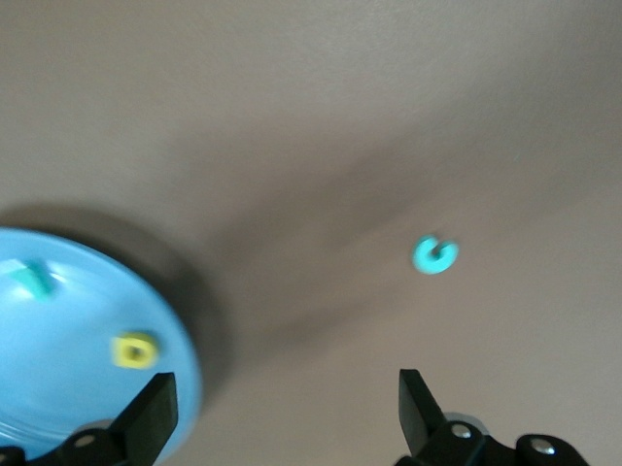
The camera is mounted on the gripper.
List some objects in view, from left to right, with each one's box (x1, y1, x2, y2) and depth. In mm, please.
- blue plate: [0, 228, 201, 459], 244 mm
- teal plastic piece: [412, 235, 459, 275], 242 mm

